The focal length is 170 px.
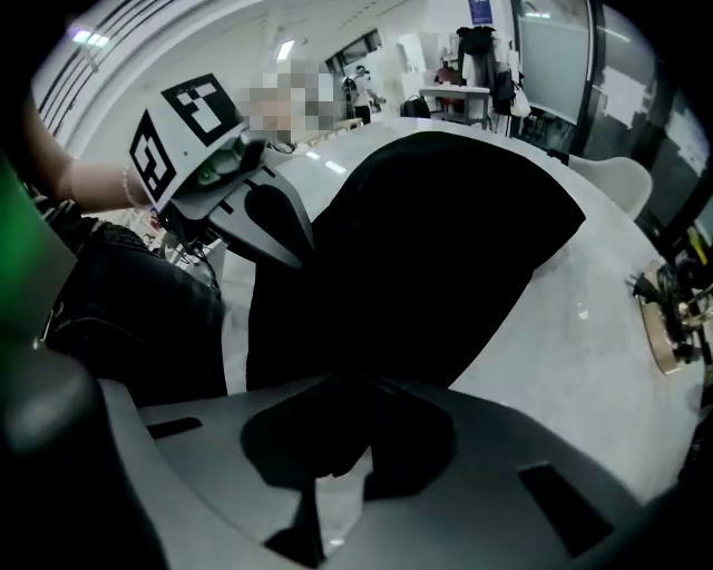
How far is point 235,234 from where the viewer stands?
11.4 cm

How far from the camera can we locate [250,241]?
4.81 inches

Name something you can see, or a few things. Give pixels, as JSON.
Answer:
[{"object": "bag", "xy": [425, 257]}]

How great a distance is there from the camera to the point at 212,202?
0.312 ft

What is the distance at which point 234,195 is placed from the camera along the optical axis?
11.0 centimetres

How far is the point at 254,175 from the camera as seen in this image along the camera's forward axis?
120mm

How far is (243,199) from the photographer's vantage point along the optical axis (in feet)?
0.38
